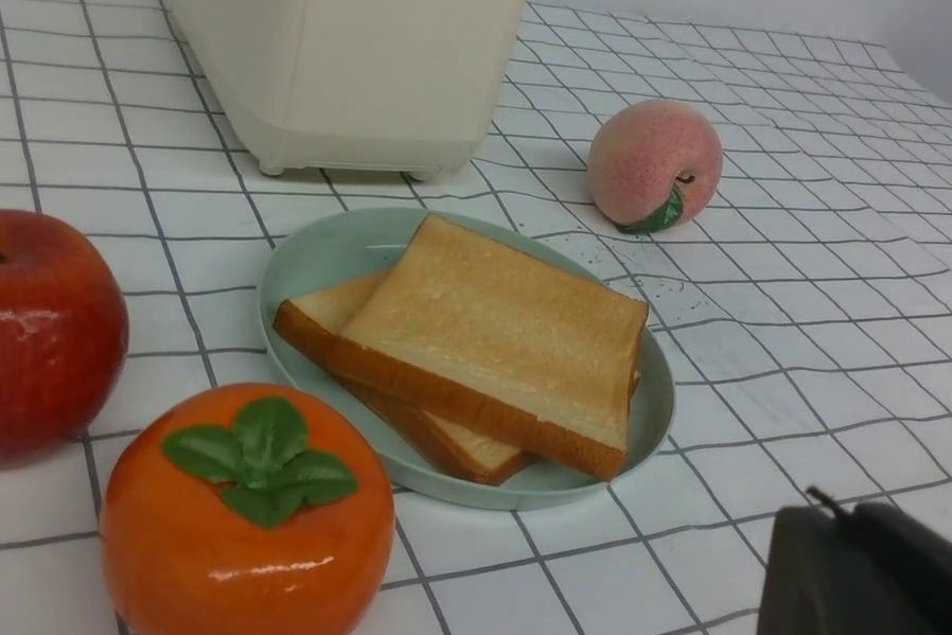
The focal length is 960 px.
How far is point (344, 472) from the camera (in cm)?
27.8
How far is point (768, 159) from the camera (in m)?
0.754
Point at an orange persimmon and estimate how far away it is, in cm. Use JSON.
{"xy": [248, 512], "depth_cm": 25.1}
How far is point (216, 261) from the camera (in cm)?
42.7
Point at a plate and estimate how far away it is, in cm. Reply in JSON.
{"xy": [352, 244], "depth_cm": 45.2}
